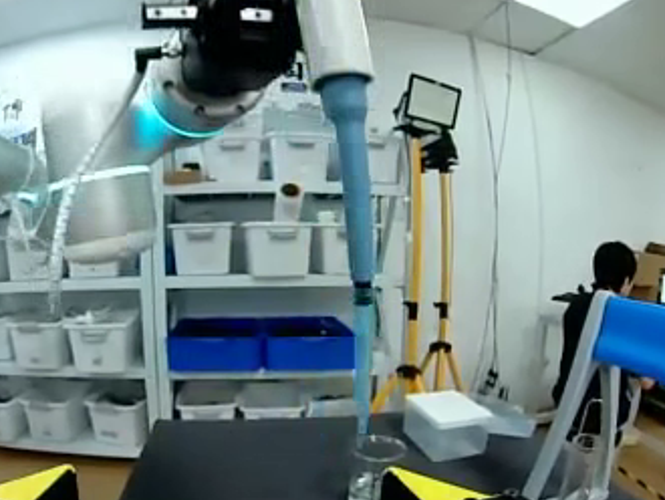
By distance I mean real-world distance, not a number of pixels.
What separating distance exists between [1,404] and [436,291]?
251.9cm

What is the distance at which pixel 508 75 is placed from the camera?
8.899 ft

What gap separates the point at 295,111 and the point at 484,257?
4.796ft

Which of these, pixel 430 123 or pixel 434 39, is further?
pixel 434 39

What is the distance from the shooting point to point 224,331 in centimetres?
214.7

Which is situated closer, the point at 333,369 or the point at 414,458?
the point at 414,458

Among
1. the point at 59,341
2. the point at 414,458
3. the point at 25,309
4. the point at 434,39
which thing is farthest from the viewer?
the point at 434,39

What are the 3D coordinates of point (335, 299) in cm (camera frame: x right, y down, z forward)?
(1.8, 28.2, 246.0)

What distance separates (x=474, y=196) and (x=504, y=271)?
1.712 feet

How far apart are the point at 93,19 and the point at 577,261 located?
3.71 metres

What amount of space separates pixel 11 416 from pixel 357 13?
7.515 ft

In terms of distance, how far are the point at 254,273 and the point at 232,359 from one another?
0.39 metres

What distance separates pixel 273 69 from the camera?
0.27 m

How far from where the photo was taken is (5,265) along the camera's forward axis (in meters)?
1.68

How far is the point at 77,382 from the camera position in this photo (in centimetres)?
190.7

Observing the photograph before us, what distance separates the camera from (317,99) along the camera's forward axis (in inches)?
96.84

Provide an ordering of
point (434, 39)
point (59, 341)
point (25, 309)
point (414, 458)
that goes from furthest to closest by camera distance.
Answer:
point (434, 39), point (25, 309), point (59, 341), point (414, 458)

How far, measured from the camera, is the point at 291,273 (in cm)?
183.3

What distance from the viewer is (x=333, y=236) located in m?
1.89

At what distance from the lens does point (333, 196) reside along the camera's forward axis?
2332 millimetres

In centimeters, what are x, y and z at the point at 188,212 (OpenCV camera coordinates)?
(-76.5, -21.5, 220.4)

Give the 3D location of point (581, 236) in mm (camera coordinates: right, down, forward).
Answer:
(1933, -184, 2878)
